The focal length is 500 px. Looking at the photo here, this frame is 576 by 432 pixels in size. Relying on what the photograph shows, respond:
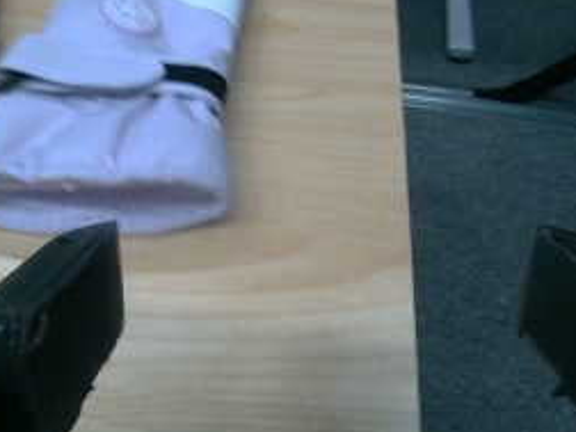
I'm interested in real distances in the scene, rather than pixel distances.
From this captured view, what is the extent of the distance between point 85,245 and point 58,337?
0.017 meters

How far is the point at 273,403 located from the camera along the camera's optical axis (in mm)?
156

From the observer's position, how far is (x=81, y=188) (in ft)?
0.594

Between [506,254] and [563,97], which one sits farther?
[563,97]

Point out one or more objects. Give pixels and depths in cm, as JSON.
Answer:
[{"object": "floor", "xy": [529, 184], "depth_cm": 112.4}]

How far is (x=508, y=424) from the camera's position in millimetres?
787

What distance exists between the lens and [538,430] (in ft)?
2.569

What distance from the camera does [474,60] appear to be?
140.9cm

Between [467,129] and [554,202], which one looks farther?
[467,129]

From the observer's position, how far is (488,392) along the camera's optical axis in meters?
0.819

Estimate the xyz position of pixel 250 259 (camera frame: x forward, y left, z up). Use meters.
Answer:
(0.193, 0.015, -0.017)

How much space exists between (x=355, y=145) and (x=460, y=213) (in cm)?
88.6

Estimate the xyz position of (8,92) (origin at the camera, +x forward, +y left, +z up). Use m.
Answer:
(0.204, 0.117, 0.051)

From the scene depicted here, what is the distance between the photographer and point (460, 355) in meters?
0.857

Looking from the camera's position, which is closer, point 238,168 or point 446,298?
point 238,168

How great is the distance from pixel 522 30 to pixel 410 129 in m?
0.632

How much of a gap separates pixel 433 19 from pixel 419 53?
0.684 feet

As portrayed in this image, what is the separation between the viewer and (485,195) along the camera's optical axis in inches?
43.13
